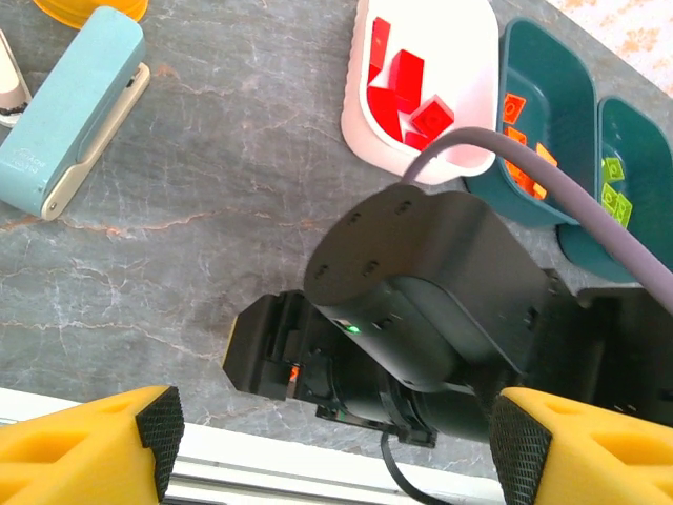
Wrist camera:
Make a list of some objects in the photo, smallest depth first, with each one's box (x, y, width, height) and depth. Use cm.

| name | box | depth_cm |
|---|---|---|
| light blue stapler | [0, 6, 150, 214] | 26.6 |
| red toy brick | [367, 86, 36, 56] | 42.3 |
| red toy brick | [368, 17, 22, 67] | 43.3 |
| red toy brick | [410, 96, 44, 45] | 43.6 |
| red toy brick | [404, 132, 26, 20] | 44.6 |
| red toy brick | [388, 49, 36, 65] | 44.8 |
| orange toy brick | [532, 183, 15, 17] | 48.8 |
| white plastic object | [341, 0, 158, 185] | 50.3 |
| orange toy brick | [506, 161, 29, 34] | 50.4 |
| orange toy brick | [503, 93, 24, 32] | 51.2 |
| teal plastic container | [465, 18, 134, 209] | 56.2 |
| green toy brick | [601, 183, 18, 33] | 56.6 |
| green toy brick | [601, 158, 24, 25] | 58.5 |
| green toy brick | [613, 194, 20, 34] | 59.0 |
| teal plastic container | [557, 97, 116, 186] | 60.2 |

